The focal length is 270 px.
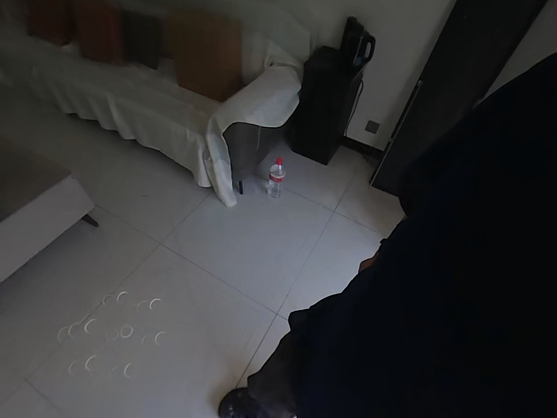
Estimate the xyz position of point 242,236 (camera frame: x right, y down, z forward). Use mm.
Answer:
(-242, 185, 1842)

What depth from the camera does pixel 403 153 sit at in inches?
72.77

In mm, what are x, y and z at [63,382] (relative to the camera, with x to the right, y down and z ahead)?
(-855, 687, 1087)

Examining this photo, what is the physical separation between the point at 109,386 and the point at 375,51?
7.004 ft

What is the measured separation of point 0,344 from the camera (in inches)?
46.89

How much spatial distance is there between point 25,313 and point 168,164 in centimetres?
103.6

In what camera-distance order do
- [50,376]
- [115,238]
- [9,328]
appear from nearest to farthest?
[50,376] < [9,328] < [115,238]

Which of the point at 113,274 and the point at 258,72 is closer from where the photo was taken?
the point at 113,274

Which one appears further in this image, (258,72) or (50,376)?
(258,72)

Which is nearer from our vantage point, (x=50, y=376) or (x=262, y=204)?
(x=50, y=376)

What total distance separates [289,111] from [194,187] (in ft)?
2.53

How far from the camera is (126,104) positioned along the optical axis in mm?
1616

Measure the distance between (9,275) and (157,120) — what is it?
1.03 meters

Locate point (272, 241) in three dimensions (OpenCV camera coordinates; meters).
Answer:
(-0.042, 0.230, 1.917)

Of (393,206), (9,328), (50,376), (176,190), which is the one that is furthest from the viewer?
(393,206)

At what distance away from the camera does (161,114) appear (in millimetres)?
1583

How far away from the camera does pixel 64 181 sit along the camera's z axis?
1.31 metres

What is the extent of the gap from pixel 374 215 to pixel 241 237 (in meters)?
0.98

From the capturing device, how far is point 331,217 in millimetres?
1863

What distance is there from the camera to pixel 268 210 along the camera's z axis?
1.90 metres

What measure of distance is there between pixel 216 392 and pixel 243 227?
3.105 feet

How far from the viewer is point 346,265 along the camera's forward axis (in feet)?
6.34

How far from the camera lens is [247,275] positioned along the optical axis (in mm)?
1818
